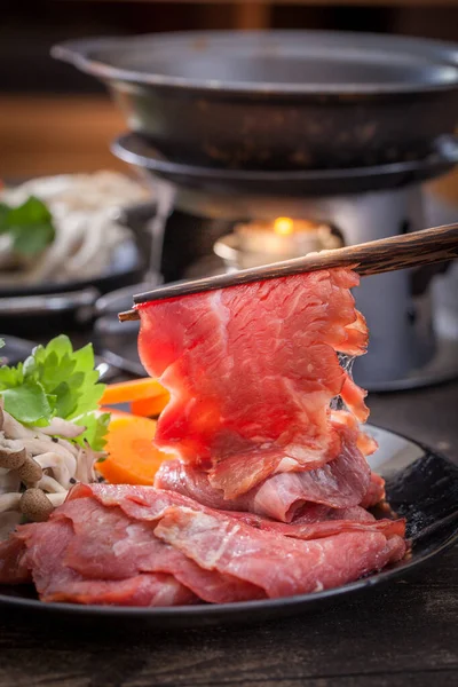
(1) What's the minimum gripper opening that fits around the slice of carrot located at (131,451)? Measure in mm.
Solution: 32 millimeters
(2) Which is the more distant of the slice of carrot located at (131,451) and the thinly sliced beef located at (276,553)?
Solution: The slice of carrot
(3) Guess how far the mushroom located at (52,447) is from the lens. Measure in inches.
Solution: 28.7 inches
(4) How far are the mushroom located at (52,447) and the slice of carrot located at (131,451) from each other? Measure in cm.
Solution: 6.9 centimeters
